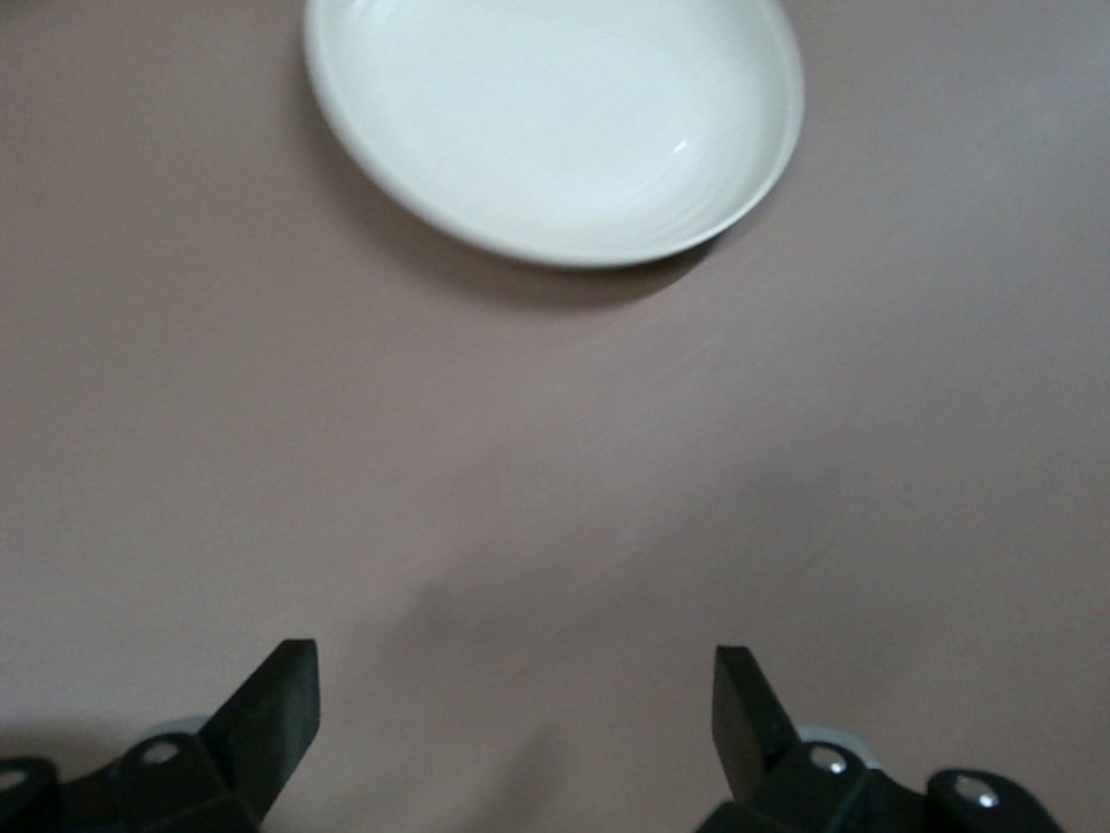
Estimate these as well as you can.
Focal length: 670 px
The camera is 238 millimetres above the work surface.
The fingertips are 64 millimetres off the work surface.
